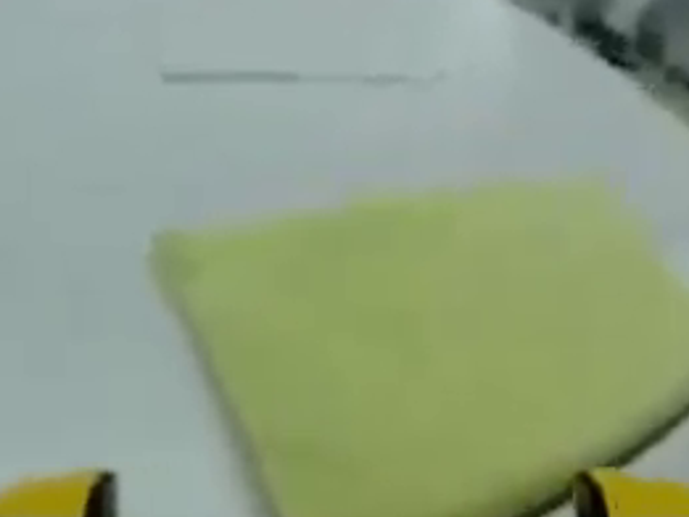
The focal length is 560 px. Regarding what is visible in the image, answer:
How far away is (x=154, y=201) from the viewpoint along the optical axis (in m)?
0.333

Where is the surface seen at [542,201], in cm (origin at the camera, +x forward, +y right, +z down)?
(42.8, 15.8, -4.5)

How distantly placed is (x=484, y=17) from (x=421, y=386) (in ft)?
2.630

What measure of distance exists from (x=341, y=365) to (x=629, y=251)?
27.3 centimetres

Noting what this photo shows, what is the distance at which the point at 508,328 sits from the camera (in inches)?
12.29

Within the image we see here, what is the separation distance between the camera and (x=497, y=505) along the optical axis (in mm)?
226

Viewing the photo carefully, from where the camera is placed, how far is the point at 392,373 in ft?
0.890

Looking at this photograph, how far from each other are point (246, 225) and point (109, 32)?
34.3 centimetres

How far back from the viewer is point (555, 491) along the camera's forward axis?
0.236 metres

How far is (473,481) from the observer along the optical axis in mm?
234

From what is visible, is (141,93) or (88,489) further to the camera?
(141,93)

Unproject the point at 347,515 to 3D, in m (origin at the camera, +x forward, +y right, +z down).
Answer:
(0.211, 0.001, 0.104)

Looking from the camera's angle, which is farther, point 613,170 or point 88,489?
point 613,170

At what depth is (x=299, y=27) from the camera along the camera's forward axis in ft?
2.037

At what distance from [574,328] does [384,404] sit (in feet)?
0.469

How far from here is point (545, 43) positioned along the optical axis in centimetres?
84.8

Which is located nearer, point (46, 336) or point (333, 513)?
point (333, 513)

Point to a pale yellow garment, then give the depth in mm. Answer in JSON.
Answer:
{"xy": [452, 375], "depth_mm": 279}
